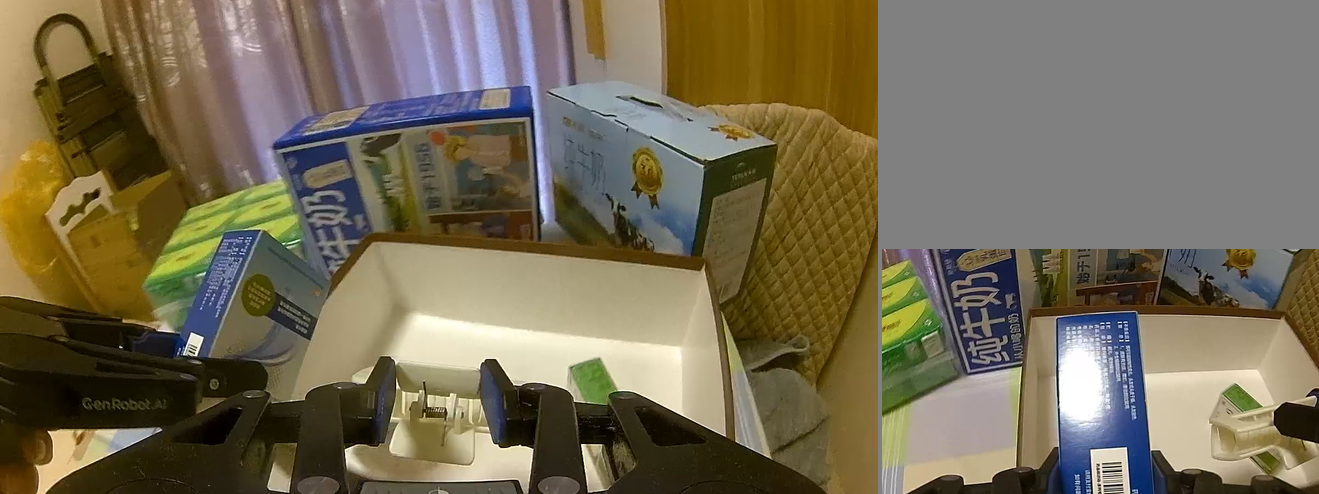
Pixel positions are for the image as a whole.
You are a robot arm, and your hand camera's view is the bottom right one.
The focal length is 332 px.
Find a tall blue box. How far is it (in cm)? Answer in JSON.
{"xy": [1102, 405], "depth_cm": 13.9}
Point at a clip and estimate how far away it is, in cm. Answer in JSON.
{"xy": [1250, 433], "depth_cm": 18.7}
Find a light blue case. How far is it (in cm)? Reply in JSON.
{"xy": [1233, 258], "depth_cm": 42.8}
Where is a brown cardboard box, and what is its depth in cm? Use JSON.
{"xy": [1292, 336], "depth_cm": 39.9}
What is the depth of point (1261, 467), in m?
0.353
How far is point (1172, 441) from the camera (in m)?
0.400
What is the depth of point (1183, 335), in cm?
42.3
